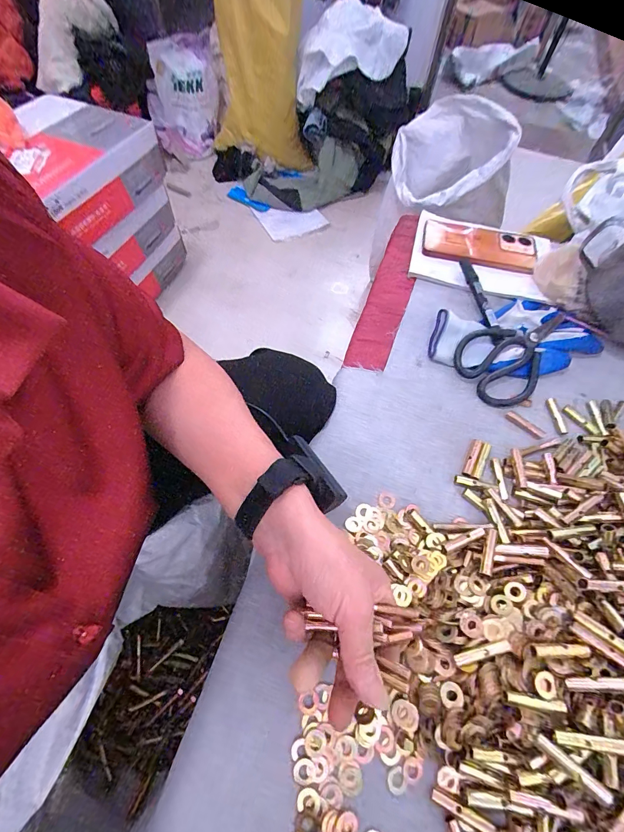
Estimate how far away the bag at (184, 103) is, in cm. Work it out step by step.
Edges: (184, 33), (186, 161)
True span ~ 36.5 cm
Apparent span = sqrt((186 - 184)**2 + (161 - 33)**2) = 128 px
Focal length ~ 370 px
Depth = focal length * true span / apparent span = 370 * 36.5 / 128 = 105.5 cm
